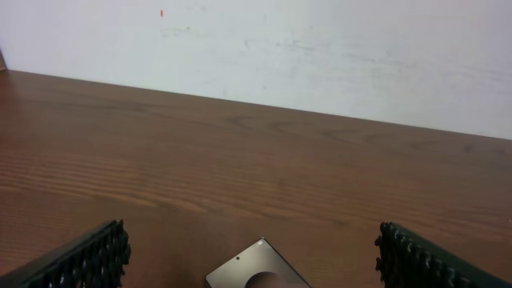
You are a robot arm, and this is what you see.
I can touch the phone with my fingertips by moving 1 mm to the right, 151 mm down and 105 mm forward.
